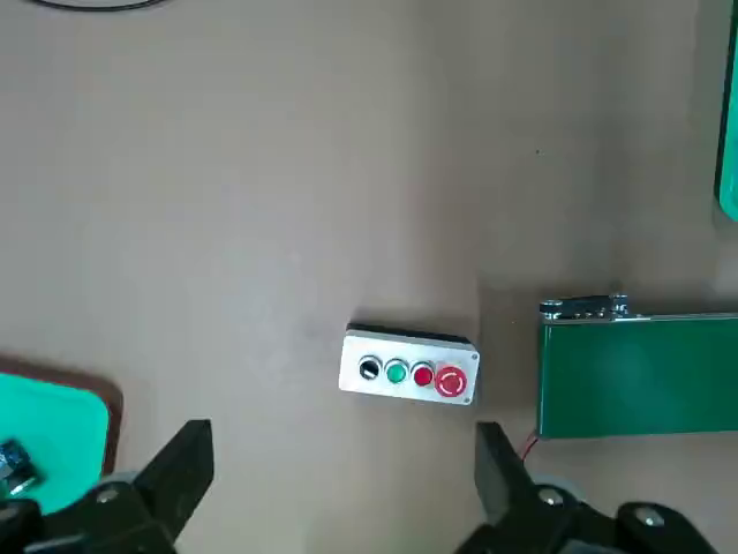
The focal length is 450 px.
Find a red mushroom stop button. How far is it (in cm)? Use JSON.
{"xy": [450, 380], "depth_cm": 54.0}
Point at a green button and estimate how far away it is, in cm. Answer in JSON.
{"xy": [396, 369], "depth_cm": 54.7}
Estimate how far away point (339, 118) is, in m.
0.574
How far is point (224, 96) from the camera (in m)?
0.569
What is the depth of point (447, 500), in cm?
65.8
